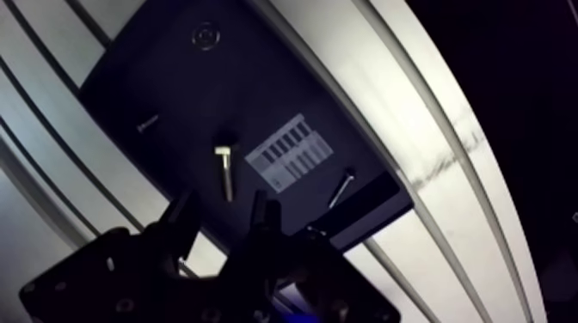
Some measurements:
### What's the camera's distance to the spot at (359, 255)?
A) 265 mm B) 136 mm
A)

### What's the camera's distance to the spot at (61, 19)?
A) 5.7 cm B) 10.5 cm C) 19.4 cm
C)

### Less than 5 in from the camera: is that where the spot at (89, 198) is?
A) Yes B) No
B)

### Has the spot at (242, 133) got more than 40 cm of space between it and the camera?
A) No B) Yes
A)

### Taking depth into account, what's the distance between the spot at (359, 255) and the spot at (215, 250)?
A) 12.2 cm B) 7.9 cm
A)

